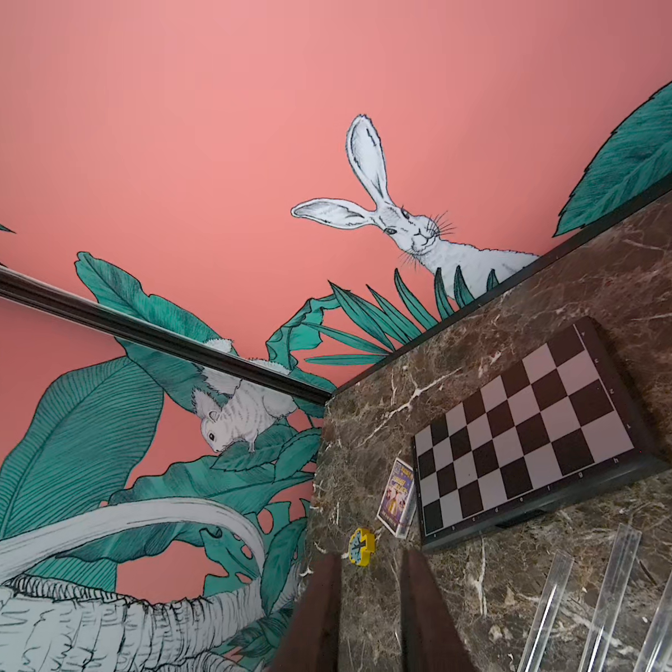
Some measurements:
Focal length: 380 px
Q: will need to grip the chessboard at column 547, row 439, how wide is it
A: ~14.3 cm
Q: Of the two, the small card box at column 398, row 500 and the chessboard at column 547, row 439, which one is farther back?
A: the small card box
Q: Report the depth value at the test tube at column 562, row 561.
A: ~34.4 cm
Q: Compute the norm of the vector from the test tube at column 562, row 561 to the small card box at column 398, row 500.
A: ~24.2 cm
